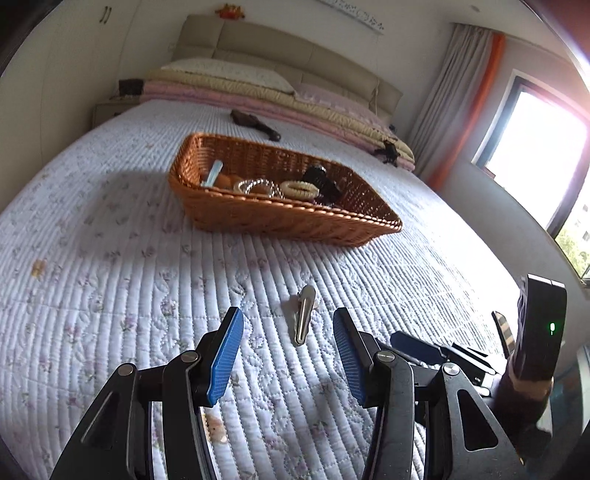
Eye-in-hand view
The surface at 323,257 further away than the surface at 191,227?
A) No
B) Yes
Answer:
B)
Find the distance between the wicker basket at pixel 281,217 and the camera.
A) 0.224m
B) 0.401m
Answer:
A)
From where this photo was taken, how far away is the surface at 179,82?
A) 0.479m
B) 0.309m
C) 0.744m
D) 1.155m
Answer:
C)
How much greater is the camera distance to the surface at 467,194 than to the surface at 132,311?
A) 1.351m
B) 2.919m
Answer:
A)
Could you check which is nearer to the camera, the surface at 267,315 or the surface at 187,404?
A) the surface at 267,315
B) the surface at 187,404
Answer:
B)
